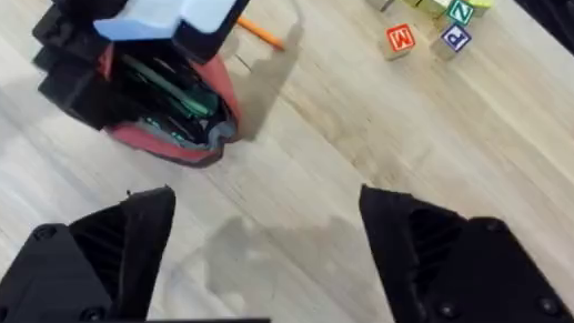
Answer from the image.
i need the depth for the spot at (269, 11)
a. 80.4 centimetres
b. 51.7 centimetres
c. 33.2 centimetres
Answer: b
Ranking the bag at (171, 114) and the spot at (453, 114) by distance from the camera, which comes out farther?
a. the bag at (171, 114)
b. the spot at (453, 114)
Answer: b
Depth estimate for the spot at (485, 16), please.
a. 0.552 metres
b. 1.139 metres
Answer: a
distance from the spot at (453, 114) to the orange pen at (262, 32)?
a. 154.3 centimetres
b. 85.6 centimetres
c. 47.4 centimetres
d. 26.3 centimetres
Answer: d
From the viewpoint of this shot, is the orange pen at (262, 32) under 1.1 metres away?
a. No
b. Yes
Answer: b
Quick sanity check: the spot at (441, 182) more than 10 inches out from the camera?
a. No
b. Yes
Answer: b
